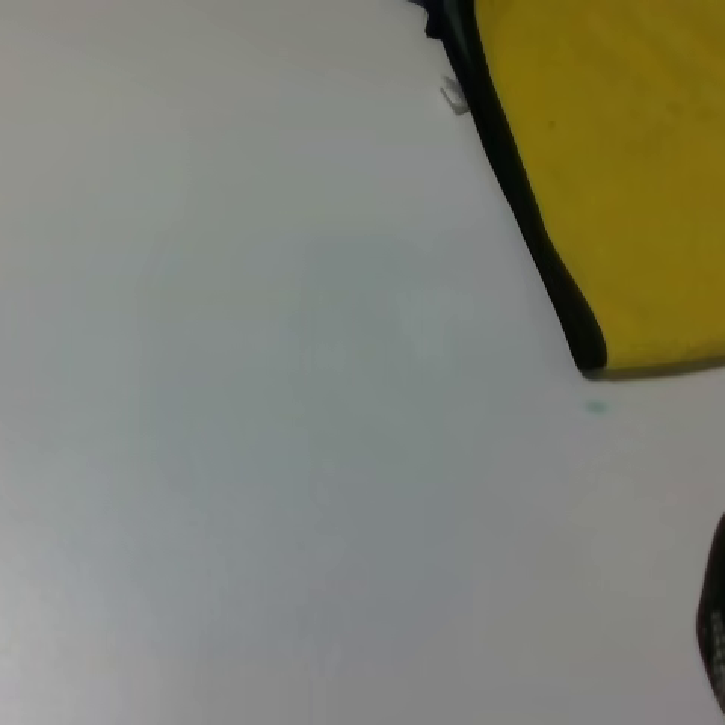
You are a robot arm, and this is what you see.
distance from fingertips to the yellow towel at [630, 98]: 40 cm
